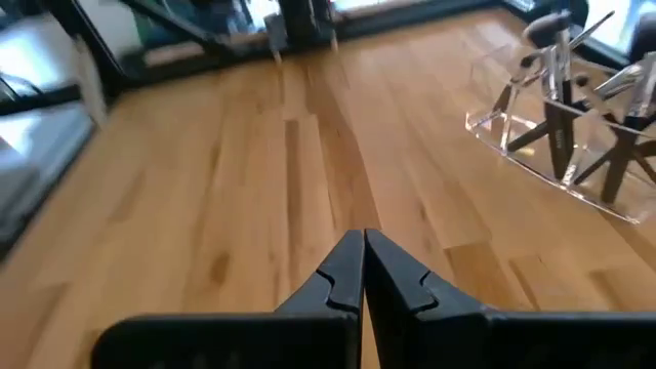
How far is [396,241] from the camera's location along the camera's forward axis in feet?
0.94

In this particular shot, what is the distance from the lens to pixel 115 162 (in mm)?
456

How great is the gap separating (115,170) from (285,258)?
0.30 metres

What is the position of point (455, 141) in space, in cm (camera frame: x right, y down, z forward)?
(13.3, -4.7, 36.4)

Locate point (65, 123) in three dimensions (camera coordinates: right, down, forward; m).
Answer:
(-0.459, -0.105, 0.562)

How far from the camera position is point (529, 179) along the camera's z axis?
0.31 m

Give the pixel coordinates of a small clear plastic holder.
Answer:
(554, 165)

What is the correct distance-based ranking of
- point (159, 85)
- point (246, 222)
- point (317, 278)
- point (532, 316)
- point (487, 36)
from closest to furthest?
point (532, 316) < point (317, 278) < point (246, 222) < point (487, 36) < point (159, 85)

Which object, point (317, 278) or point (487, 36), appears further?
point (487, 36)

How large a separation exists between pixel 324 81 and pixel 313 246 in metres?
0.30

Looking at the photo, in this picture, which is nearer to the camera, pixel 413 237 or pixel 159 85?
pixel 413 237

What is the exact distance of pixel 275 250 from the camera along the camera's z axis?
0.30 m

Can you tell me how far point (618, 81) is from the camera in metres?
0.26

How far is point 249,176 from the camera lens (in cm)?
38.3

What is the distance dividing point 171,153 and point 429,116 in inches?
13.36

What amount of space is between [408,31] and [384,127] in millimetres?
283

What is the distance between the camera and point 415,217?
0.991ft

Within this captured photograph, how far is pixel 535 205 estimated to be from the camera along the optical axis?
288 millimetres
